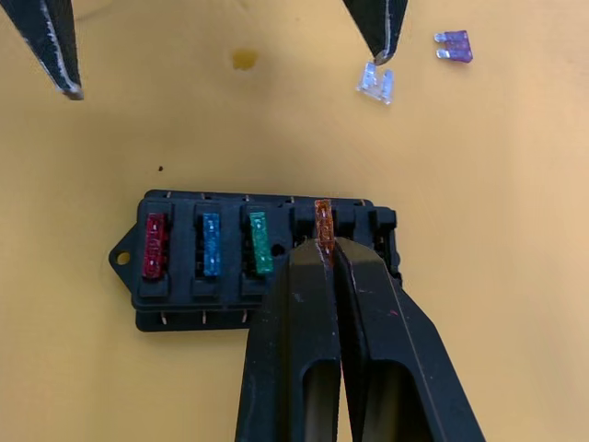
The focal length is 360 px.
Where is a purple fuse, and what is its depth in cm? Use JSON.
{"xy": [455, 45], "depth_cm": 19.5}
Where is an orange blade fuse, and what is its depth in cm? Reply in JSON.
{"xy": [323, 218], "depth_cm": 10.6}
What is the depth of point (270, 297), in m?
0.070
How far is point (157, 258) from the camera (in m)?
0.108
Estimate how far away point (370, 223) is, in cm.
13.7
